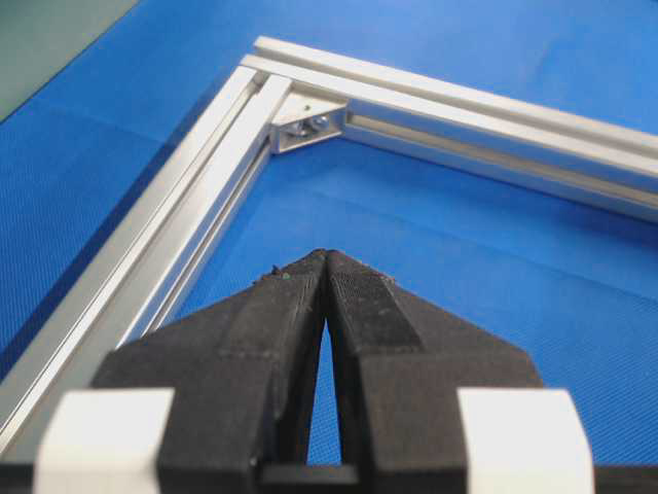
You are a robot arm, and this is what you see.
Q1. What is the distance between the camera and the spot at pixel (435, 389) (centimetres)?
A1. Approximately 6.9 centimetres.

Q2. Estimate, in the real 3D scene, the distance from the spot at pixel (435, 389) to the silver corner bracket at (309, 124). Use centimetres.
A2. Straight line: 21.9 centimetres.

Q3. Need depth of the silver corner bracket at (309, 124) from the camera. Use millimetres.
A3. Roughly 278 millimetres.

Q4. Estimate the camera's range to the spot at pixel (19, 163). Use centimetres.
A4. Estimated at 27.0 centimetres.

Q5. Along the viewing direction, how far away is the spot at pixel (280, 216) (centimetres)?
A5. Roughly 26.0 centimetres.

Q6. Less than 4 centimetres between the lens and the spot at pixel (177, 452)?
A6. No

